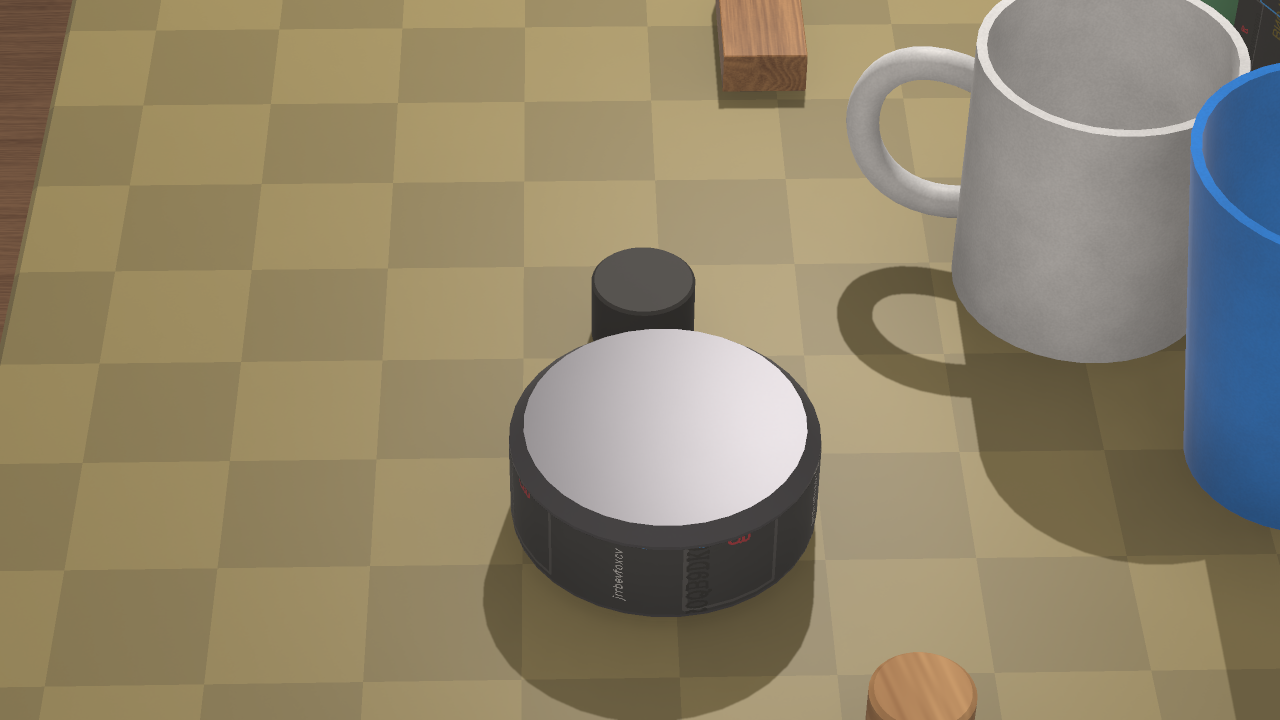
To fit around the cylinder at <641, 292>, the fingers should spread 3.1 centimetres.
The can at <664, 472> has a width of 8.3 centimetres.
